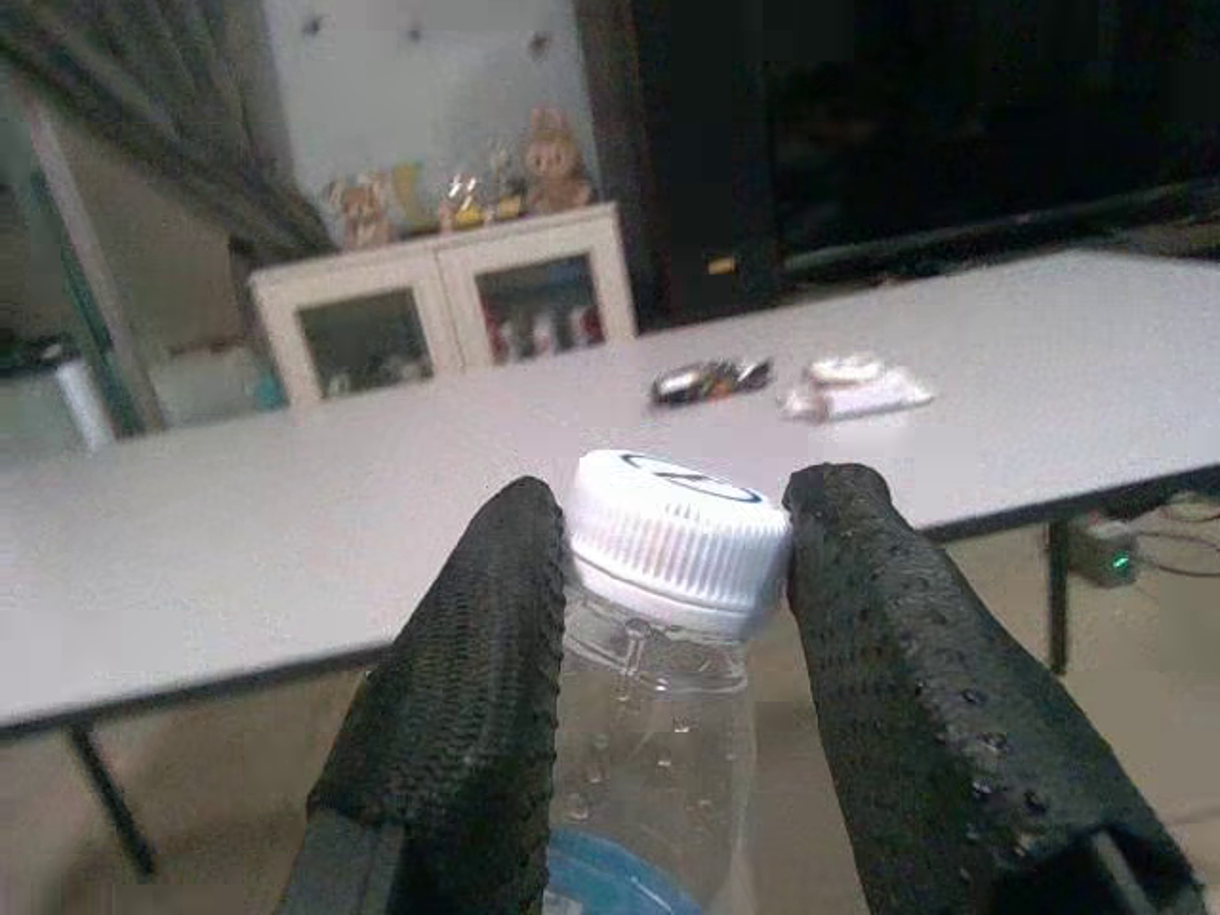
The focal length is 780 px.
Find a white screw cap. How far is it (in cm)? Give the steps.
Position in the image: (679, 544)
Endpoints: (565, 510), (782, 582)
Apparent span = sqrt((782 - 565)**2 + (582 - 510)**2) = 229 px
Physical span ~ 2.8 cm
Distance from the camera = focal length * physical span / apparent span = 780 * 2.8 / 229 = 9.5 cm
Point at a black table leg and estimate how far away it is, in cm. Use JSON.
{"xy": [1057, 551], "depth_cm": 117.5}
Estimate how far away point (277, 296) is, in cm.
140.8
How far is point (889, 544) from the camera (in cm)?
7.7
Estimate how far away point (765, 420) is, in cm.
67.9
